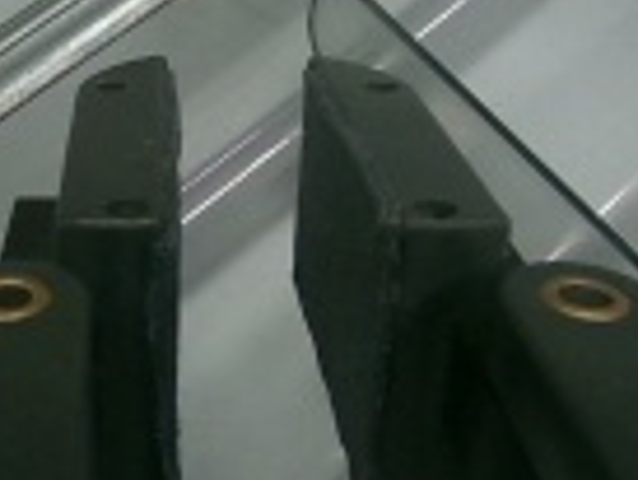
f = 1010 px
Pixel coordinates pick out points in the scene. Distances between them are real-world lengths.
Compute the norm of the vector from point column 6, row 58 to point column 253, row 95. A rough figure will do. 6 centimetres
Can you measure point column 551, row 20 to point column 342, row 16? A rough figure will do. 4 centimetres
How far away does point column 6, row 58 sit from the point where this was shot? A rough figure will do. 10 centimetres
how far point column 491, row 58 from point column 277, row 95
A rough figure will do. 4 centimetres
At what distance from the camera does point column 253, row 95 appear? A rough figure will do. 15 centimetres
